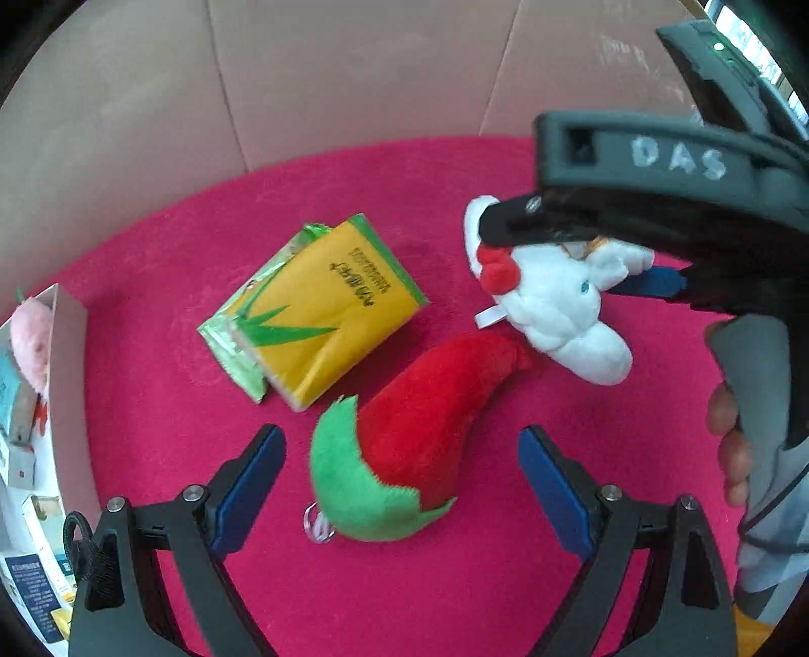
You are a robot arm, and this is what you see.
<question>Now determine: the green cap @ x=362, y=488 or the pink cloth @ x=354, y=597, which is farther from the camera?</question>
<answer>pink cloth</answer>
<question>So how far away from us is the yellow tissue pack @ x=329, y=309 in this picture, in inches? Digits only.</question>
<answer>4.3</answer>
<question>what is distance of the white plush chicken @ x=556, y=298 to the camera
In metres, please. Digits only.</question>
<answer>0.122</answer>
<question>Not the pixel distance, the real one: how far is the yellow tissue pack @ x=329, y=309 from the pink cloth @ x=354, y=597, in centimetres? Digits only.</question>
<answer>12.6</answer>
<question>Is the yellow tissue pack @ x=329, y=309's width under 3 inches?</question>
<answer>yep</answer>
